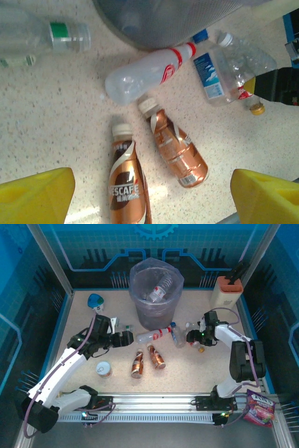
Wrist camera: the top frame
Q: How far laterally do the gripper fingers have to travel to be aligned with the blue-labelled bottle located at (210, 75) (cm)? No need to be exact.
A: 11 centimeters to the right
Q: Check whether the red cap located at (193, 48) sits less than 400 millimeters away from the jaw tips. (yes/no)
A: Yes
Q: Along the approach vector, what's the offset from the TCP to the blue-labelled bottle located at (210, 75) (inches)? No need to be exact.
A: 11 inches
